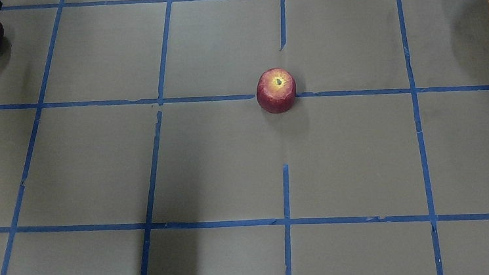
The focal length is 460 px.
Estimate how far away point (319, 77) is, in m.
0.896
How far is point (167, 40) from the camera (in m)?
0.948
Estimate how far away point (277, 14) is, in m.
0.959
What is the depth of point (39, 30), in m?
0.984
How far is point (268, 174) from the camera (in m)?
0.824
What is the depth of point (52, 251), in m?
0.785
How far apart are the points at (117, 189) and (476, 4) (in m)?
0.796
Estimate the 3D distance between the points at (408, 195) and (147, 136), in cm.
48.7
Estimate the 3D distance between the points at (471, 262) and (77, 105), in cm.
76.9
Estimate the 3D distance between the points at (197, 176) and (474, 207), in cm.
48.2
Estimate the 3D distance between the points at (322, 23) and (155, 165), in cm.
43.5
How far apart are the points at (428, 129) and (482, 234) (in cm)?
19.8
